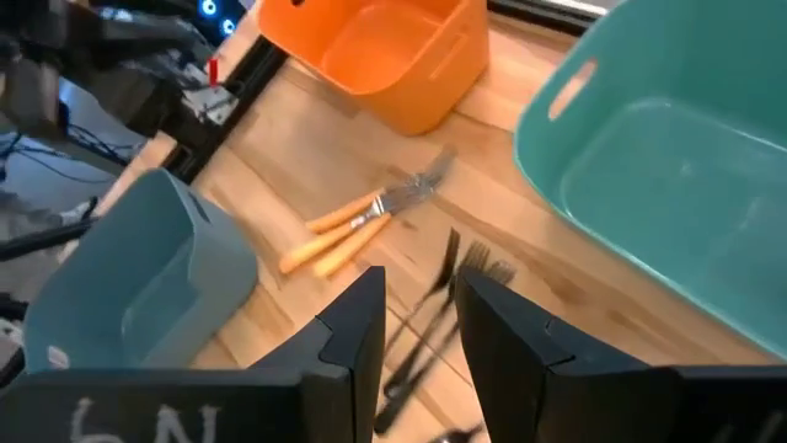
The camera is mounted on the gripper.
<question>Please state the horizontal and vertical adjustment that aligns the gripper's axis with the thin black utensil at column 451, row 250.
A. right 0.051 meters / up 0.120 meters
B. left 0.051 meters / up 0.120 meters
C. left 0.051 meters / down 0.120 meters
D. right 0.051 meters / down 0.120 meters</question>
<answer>D. right 0.051 meters / down 0.120 meters</answer>
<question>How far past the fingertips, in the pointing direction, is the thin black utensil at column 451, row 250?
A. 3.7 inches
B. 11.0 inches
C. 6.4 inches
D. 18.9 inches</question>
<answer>B. 11.0 inches</answer>
